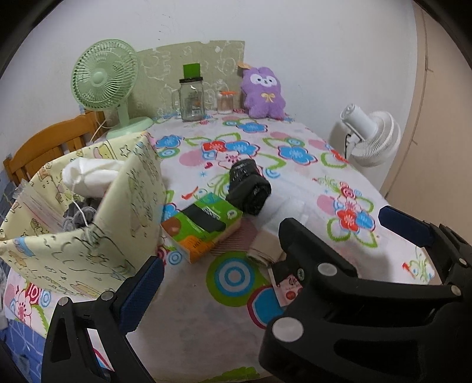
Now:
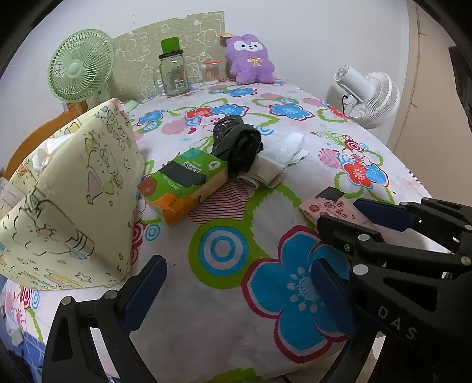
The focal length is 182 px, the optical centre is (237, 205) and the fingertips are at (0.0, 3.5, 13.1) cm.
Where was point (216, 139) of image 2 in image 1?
[232, 182]
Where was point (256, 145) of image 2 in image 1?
[266, 195]
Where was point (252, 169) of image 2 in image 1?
[260, 215]
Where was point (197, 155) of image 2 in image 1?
[215, 202]
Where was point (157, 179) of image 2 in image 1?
[181, 220]
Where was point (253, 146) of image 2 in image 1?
[263, 196]
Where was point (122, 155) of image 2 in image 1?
[152, 189]
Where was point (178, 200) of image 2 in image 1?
[201, 243]
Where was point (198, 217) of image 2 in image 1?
[215, 251]
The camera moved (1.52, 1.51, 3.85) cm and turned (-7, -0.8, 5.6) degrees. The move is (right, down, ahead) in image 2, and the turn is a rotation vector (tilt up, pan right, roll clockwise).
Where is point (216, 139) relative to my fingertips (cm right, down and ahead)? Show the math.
In image 1: (232, 182)
Lens distortion: too large to triangulate
Depth by eye: about 19.4 cm
Right of the camera: about -2.4 cm
Down from the camera: about -7.5 cm
Offset = (right, down, depth) - fingertips = (-2.4, -7.5, 19.4) - (0.0, 3.5, 13.1) = (-2.4, -11.0, 6.3) cm
Between the fingers? no
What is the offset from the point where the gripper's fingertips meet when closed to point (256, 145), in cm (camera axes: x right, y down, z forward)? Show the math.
In image 1: (266, 195)
Lens distortion: too large to triangulate
Depth by eye: about 15.1 cm
Right of the camera: about 1.6 cm
Down from the camera: about -5.2 cm
Offset = (right, down, depth) - fingertips = (1.6, -5.2, 15.1) - (0.0, 3.5, 13.1) = (1.6, -8.7, 2.0) cm
Between the fingers? no
